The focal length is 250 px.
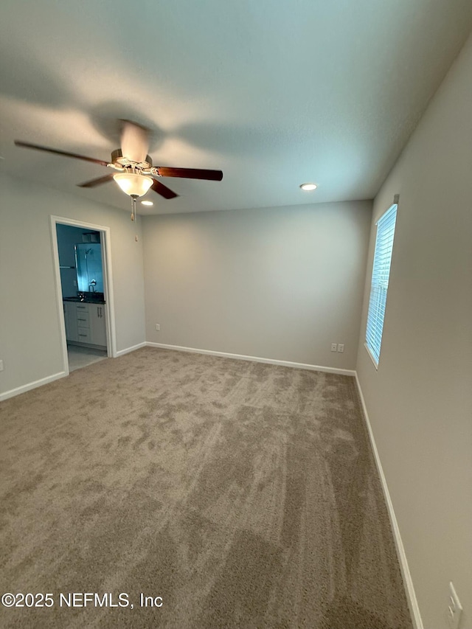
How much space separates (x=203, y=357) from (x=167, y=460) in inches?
94.9

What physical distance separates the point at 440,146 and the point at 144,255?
14.2 feet

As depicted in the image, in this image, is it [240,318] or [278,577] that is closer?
[278,577]

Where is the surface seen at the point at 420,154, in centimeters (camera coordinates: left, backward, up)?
(-114, -154, 99)

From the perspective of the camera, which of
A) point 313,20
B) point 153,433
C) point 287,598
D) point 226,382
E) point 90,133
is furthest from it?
point 226,382

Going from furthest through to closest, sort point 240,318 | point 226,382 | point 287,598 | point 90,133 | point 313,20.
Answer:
point 240,318 → point 226,382 → point 90,133 → point 287,598 → point 313,20

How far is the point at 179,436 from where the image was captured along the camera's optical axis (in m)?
2.24

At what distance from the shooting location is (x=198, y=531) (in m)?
1.43

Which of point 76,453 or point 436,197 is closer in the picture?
point 436,197

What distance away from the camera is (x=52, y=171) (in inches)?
99.6

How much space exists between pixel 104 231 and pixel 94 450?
3080 millimetres

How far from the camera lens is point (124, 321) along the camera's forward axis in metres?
4.38

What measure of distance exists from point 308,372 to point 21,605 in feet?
11.0

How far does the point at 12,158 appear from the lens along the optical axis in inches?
89.4

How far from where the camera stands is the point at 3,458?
6.38 feet

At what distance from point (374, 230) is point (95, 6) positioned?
304 centimetres

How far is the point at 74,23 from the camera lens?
1.01 m

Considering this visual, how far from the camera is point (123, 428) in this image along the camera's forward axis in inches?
92.3

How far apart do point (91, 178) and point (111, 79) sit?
5.65ft

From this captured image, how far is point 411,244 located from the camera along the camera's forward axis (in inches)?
61.6

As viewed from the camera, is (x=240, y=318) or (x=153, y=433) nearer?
(x=153, y=433)

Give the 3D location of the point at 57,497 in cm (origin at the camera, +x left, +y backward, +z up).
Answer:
(116, -162, -119)

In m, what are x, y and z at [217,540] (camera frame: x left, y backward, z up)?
(0.10, -1.38, -1.25)
